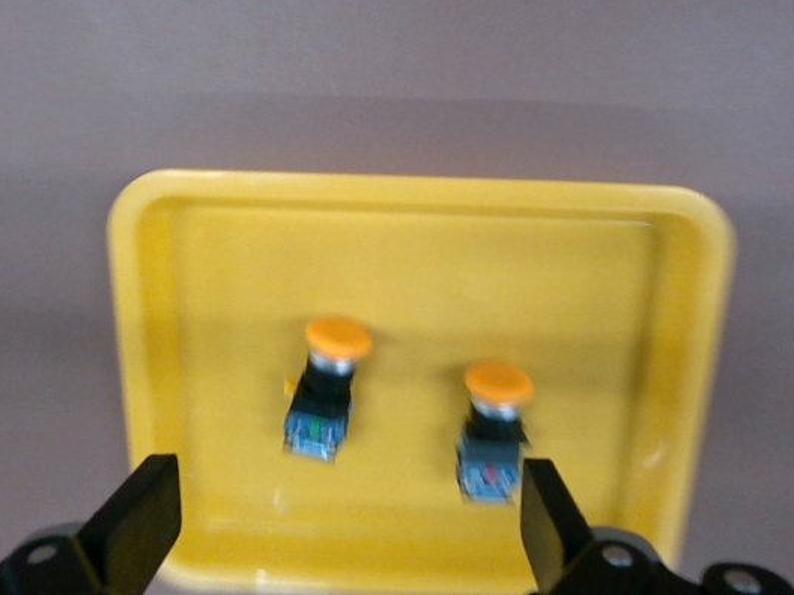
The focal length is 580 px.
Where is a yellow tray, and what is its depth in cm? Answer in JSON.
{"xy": [423, 205], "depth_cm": 32.9}
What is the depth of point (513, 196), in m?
0.304
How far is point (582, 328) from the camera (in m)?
0.348
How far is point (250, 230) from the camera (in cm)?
33.6
